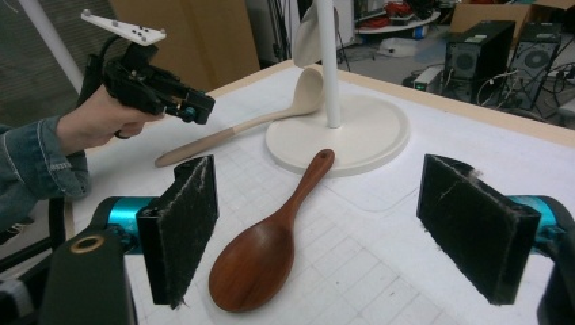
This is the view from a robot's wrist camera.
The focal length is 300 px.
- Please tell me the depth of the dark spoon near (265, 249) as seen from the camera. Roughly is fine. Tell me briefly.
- I'd estimate 0.28 m.
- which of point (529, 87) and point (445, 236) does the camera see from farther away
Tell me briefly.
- Looks like point (529, 87).
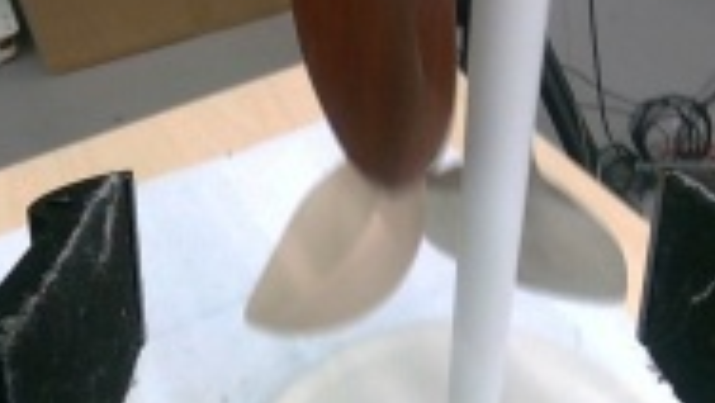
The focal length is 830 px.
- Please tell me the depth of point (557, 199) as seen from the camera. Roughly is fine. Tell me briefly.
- I'd estimate 0.28 m.
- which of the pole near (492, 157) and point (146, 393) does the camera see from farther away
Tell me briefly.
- Looks like point (146, 393).
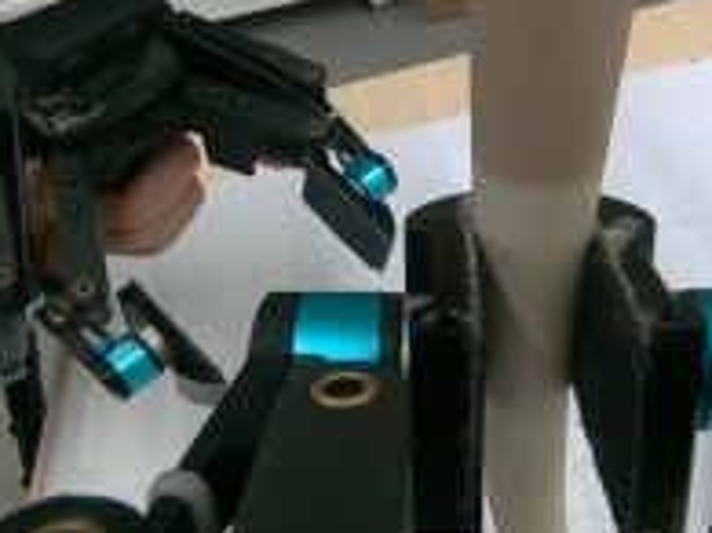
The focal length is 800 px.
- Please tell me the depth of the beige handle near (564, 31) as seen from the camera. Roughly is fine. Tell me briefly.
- I'd estimate 0.07 m.
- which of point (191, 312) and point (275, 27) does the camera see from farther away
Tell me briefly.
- Looks like point (275, 27).
